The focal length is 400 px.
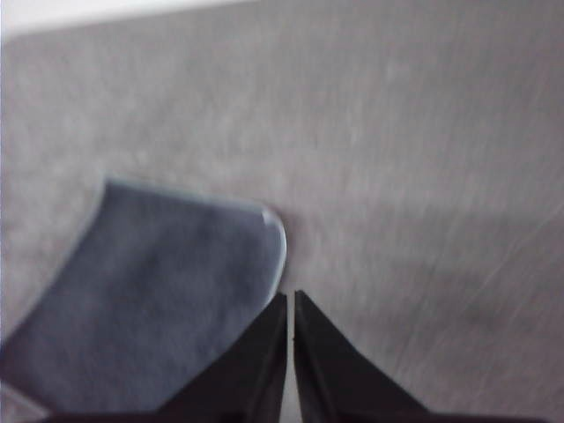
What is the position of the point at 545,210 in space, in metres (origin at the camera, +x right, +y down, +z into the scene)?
(0.184, 0.000, 0.288)

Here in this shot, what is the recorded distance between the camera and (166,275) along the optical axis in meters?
0.367

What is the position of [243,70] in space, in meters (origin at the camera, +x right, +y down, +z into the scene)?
(-0.057, -0.174, 0.495)

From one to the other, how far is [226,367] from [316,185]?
0.960 feet

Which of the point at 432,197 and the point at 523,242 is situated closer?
the point at 523,242

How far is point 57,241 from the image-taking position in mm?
443

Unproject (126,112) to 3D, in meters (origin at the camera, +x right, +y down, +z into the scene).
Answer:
(-0.217, -0.130, 0.533)

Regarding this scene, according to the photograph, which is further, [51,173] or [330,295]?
[51,173]

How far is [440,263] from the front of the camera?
29.2cm

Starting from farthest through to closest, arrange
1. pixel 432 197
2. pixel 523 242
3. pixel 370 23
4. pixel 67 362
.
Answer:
pixel 370 23, pixel 67 362, pixel 432 197, pixel 523 242

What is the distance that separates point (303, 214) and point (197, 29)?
0.382 meters

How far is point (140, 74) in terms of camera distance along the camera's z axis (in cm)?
57.1

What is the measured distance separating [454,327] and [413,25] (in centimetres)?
32.7

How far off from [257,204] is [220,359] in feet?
0.973

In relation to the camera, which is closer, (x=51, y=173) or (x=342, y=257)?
(x=342, y=257)

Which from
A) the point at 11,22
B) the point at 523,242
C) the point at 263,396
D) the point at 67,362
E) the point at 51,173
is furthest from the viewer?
the point at 11,22

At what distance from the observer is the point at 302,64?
46.3 centimetres

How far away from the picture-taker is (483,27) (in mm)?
400

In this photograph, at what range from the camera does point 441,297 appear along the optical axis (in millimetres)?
280

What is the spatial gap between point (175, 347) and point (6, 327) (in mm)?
204

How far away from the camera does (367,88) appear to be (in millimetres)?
408

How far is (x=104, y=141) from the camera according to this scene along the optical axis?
51.5 centimetres

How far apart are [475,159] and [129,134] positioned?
40.1 cm
